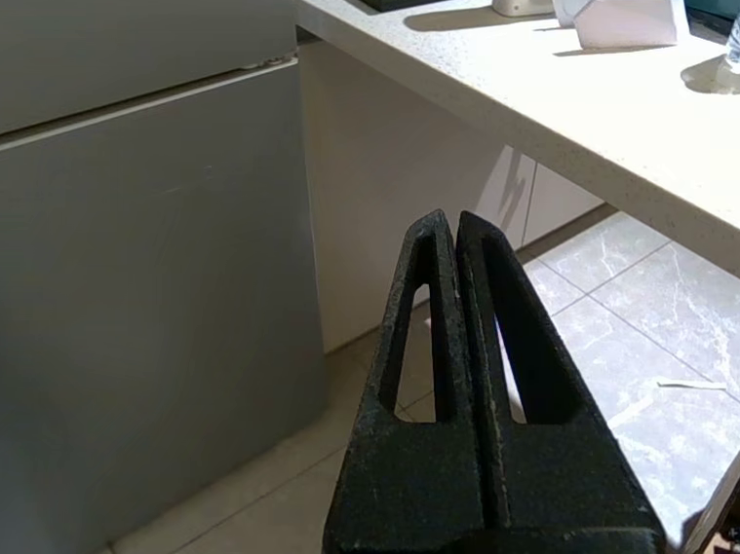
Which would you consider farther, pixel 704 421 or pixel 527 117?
pixel 704 421

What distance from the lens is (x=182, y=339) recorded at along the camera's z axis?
3.098ft

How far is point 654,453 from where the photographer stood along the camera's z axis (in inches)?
47.77

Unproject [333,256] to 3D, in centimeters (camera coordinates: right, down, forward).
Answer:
(-6.8, -4.1, 118.1)

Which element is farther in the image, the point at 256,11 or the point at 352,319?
the point at 352,319

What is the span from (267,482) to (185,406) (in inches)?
10.68

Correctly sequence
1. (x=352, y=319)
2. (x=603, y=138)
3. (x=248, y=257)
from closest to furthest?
(x=603, y=138)
(x=248, y=257)
(x=352, y=319)

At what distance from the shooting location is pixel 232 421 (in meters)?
1.120

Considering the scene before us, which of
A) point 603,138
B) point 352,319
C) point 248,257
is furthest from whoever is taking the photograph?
point 352,319

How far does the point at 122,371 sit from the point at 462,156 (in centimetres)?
72.1

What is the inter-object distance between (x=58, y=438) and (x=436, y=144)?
778 millimetres

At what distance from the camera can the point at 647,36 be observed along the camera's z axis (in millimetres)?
670

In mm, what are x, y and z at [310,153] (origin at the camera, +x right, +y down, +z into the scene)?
(-95, -200, 1001)

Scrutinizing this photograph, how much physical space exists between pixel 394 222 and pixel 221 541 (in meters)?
0.655

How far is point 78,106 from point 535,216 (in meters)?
1.107

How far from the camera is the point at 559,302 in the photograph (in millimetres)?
1503

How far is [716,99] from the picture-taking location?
0.592m

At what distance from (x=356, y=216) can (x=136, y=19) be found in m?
0.562

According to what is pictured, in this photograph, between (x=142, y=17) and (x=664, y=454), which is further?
(x=664, y=454)

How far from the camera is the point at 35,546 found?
1.008 m

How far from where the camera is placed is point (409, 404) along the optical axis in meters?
1.294

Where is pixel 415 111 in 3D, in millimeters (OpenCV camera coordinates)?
(79, -290, 1079)

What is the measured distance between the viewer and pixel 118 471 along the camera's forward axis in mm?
1023
